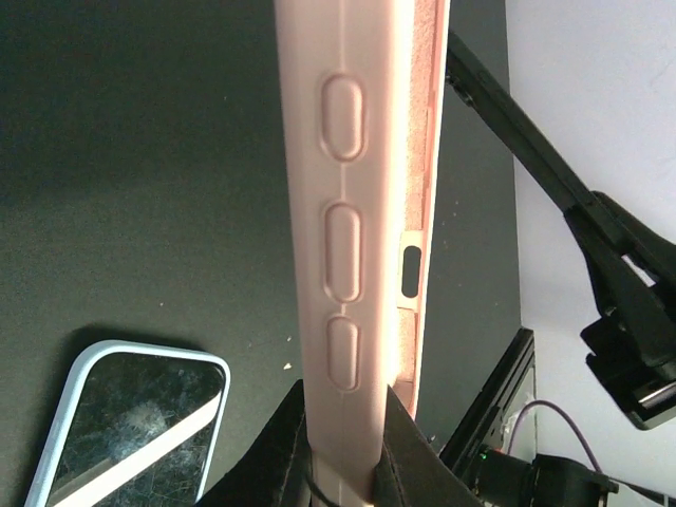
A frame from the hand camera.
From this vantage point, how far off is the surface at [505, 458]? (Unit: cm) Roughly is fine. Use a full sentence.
In this image, the depth of the surface at [505, 458] is roughly 52 centimeters.
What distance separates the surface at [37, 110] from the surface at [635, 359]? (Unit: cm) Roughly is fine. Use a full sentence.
Taking depth into account, the surface at [37, 110] and the surface at [635, 359] are 30 centimeters apart.
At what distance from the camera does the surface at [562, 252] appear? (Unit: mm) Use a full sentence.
The depth of the surface at [562, 252] is 648 millimeters.
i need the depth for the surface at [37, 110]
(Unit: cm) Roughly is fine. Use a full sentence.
Looking through the camera, the surface at [37, 110] is about 15 centimeters away.
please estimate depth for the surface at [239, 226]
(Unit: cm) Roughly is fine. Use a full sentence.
Relative to the camera, the surface at [239, 226] sits at a depth of 23 centimeters.
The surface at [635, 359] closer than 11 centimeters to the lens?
No.
